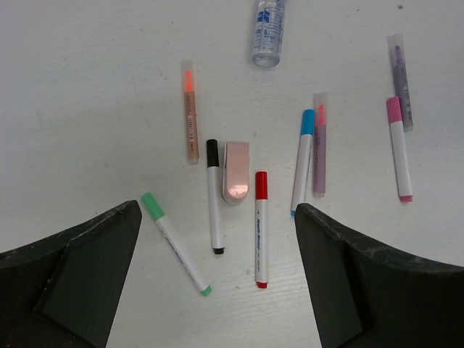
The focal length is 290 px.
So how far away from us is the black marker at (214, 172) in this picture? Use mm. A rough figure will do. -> About 308 mm from the camera.
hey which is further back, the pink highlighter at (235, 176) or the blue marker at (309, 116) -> The blue marker is the more distant one.
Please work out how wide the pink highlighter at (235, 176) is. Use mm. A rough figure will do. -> 25 mm, roughly.
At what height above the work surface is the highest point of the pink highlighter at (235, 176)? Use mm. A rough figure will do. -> It reaches 41 mm.
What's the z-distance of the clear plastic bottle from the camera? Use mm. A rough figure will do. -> That's 311 mm.
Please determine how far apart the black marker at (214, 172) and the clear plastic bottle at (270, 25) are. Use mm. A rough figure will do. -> Close to 173 mm.
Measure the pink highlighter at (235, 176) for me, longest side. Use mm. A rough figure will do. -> I'd say 63 mm.
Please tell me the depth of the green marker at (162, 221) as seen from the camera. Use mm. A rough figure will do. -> Looks like 299 mm.
